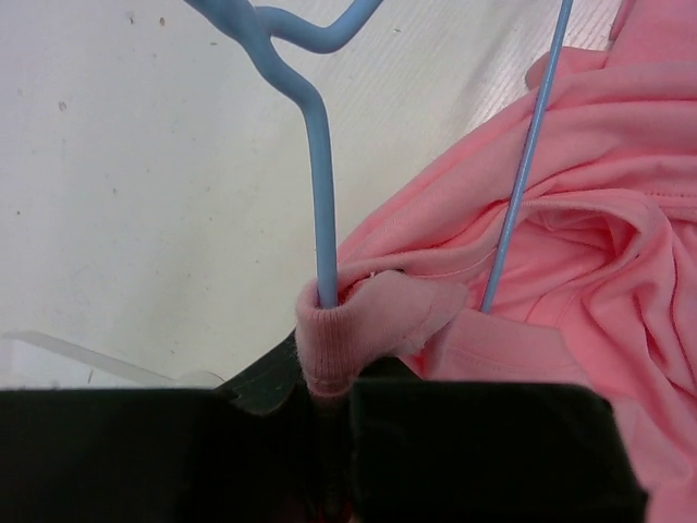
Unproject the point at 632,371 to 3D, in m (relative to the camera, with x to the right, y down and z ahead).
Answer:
(0.137, 0.054, 0.205)

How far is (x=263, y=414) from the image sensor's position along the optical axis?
0.043 meters

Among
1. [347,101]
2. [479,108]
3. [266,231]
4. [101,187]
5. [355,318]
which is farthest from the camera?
[101,187]

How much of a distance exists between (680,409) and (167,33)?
1.259 ft

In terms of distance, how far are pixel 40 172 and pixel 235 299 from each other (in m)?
0.200

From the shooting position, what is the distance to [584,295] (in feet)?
0.702

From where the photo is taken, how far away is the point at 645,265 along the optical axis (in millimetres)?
189

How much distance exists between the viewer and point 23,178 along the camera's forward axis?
349 millimetres

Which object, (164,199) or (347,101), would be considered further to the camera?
(164,199)

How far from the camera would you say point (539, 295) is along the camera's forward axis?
0.711 feet

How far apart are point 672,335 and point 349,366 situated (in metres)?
0.187

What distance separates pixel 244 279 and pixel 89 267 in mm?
136

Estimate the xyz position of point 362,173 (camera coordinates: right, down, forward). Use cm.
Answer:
(0.8, -5.4, 27.2)

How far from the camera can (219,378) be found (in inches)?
12.04

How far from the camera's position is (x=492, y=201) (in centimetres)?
17.2

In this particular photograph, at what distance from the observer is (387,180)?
0.267 m

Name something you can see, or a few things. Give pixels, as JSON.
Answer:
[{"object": "hanger", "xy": [320, 196]}]

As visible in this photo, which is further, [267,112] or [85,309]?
[85,309]
